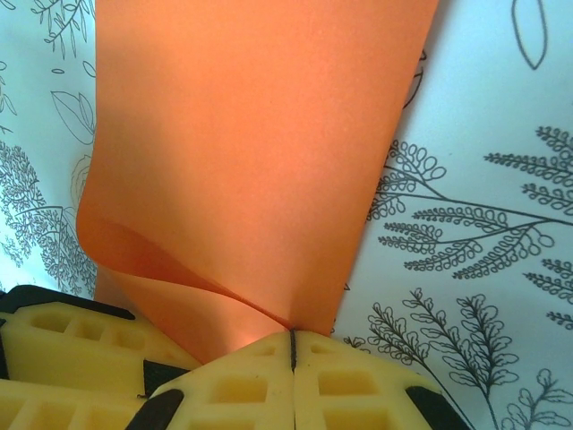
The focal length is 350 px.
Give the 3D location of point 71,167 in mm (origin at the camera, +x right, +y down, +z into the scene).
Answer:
(-82, -18, 130)

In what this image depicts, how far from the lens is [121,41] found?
3.78 inches

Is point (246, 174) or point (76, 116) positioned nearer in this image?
point (246, 174)

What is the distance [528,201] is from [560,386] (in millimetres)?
36

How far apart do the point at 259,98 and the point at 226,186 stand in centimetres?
2.4

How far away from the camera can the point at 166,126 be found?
0.314 ft

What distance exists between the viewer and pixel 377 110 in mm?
66

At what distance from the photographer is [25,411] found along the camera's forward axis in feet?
0.25

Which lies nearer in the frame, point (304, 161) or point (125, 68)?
point (304, 161)

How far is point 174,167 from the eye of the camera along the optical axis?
9.8 cm

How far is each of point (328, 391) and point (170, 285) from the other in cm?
6.4

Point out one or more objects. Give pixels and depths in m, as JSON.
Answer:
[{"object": "sheet", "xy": [252, 135], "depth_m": 0.082}]

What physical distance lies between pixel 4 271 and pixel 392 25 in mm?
238

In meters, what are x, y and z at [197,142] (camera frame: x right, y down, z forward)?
(-0.024, -0.019, 0.091)

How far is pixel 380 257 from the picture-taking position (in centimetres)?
7.5

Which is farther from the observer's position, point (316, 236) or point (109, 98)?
point (109, 98)

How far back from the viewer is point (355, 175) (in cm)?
7.2

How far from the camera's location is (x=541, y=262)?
0.196 feet
